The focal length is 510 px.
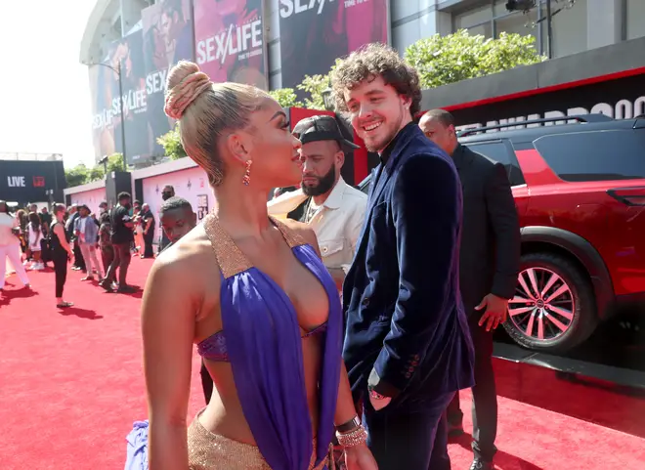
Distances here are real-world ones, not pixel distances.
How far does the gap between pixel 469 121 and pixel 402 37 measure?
18936 millimetres

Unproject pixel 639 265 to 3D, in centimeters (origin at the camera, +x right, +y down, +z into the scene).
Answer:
(280, 27, 453)

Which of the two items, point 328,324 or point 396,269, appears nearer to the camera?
point 328,324

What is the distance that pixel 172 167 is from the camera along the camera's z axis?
2056 cm

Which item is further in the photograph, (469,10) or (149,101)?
(149,101)

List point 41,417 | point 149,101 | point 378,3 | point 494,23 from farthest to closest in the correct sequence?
1. point 149,101
2. point 378,3
3. point 494,23
4. point 41,417

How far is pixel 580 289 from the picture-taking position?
190 inches

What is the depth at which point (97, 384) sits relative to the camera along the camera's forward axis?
16.3 ft

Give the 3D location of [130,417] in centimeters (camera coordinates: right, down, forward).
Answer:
(-156, 148, 417)

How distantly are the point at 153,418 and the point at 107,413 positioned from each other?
3457 mm

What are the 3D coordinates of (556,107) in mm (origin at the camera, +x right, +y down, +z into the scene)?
(3385, -1837, 7422)

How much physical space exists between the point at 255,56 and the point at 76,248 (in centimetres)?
2439

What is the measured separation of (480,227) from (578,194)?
2.32 m

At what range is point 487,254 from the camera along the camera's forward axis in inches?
119

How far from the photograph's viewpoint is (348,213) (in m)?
2.88

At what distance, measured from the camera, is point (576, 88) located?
7.18 metres

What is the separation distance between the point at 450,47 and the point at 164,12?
38.9 m

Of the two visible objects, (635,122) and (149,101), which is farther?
(149,101)

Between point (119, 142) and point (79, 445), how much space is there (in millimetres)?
66701

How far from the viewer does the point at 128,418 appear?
415cm

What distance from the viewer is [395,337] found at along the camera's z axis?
168 centimetres

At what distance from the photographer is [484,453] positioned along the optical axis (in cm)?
293

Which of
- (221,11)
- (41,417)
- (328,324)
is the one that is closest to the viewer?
(328,324)
